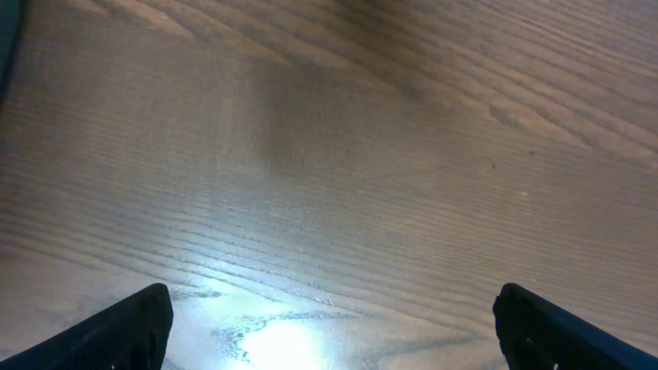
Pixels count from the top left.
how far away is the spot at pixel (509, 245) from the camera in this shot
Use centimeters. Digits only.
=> 28.8
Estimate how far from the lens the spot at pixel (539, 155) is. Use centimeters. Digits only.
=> 28.9
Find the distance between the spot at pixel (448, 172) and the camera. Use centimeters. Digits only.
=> 27.8
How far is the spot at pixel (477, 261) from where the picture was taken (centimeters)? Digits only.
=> 28.5
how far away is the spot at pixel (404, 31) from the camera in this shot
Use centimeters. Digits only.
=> 26.8
